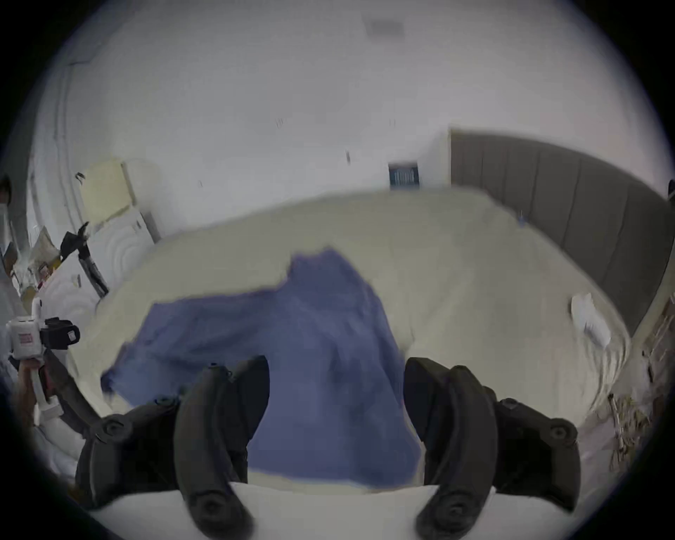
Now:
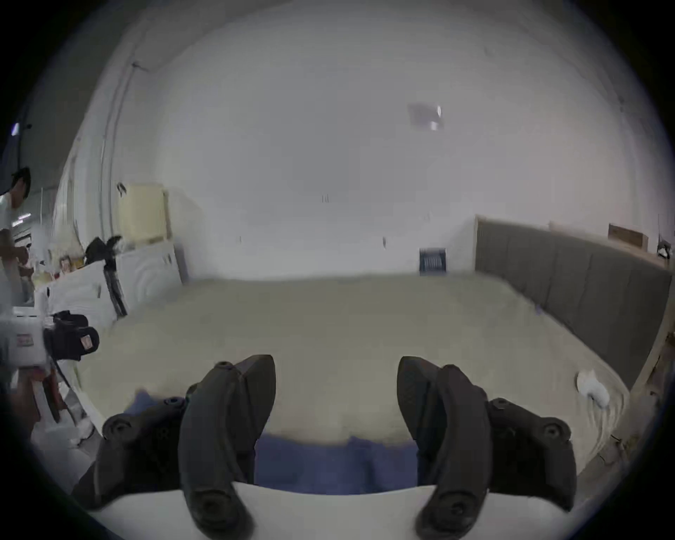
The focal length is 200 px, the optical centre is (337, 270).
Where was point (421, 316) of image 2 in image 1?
[385, 225]
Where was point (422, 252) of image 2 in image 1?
[391, 166]
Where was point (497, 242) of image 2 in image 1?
[473, 151]
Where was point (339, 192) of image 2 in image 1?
[293, 113]
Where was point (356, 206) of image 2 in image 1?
[313, 124]
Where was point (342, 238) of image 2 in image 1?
[303, 159]
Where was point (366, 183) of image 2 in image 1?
[322, 99]
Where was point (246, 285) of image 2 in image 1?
[213, 227]
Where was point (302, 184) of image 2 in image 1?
[254, 112]
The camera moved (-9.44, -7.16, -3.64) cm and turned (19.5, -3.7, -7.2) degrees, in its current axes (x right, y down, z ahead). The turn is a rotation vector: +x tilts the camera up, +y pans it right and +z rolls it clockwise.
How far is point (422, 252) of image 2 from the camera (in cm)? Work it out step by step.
In image 1: (391, 166)
Lens distortion: too large to triangulate
Estimated depth ≈ 116.3 cm
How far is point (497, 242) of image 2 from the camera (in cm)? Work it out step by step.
In image 1: (473, 151)
Lens distortion: too large to triangulate
Estimated depth ≈ 79.6 cm
